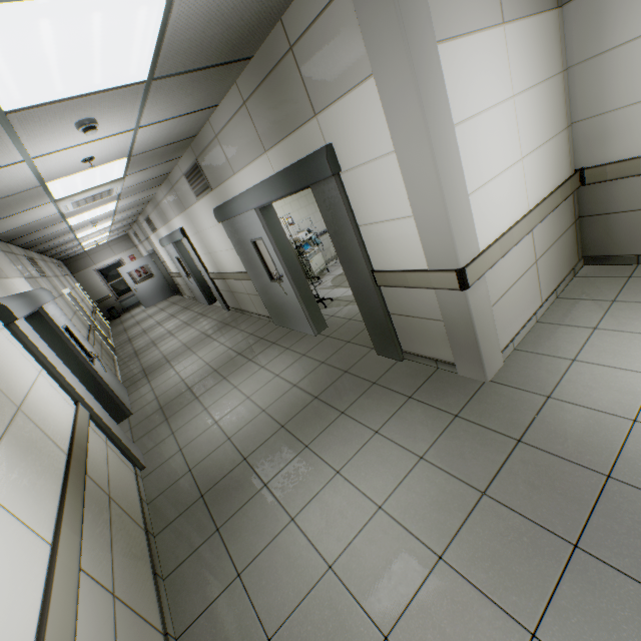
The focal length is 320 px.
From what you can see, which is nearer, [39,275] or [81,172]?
[81,172]

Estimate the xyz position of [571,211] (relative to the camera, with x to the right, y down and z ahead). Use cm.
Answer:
(279, -121, 357)

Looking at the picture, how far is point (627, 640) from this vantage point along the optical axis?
1377mm

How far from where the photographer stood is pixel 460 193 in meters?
2.36

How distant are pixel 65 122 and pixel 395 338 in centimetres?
351

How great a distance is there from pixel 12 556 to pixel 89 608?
501 mm

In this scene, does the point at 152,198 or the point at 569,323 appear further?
the point at 152,198

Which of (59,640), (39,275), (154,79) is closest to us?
(59,640)

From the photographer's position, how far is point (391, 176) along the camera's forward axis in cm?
252

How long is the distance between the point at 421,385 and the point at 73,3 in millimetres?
3499

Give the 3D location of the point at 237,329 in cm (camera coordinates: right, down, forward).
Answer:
(-182, 19, 704)

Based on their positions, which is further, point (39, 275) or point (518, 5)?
point (39, 275)

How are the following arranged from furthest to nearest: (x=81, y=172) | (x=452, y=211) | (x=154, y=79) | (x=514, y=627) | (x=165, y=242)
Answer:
(x=165, y=242)
(x=81, y=172)
(x=154, y=79)
(x=452, y=211)
(x=514, y=627)

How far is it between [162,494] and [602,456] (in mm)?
3810

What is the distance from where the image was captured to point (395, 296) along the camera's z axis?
10.7 feet

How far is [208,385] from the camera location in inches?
204

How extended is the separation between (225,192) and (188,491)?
4049mm

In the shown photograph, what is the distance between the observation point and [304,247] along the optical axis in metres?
7.60

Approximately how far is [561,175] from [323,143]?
8.27ft

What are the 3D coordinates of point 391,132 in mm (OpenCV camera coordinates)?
(503, -1337, 2281)

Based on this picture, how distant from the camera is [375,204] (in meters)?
2.80

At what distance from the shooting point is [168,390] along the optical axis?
5.65 metres

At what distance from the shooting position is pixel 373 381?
3.60 meters
